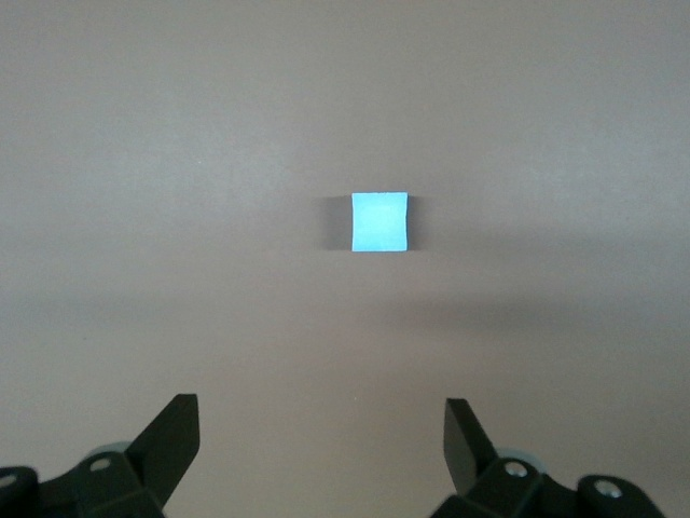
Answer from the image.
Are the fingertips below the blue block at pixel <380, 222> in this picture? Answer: yes
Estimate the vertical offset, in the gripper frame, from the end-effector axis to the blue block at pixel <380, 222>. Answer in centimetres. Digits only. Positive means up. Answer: 8.0
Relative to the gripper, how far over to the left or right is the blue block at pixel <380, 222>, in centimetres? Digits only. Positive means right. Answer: 4.3
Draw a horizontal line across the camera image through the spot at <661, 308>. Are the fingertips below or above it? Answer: below
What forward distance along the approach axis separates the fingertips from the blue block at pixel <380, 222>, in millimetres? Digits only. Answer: 282
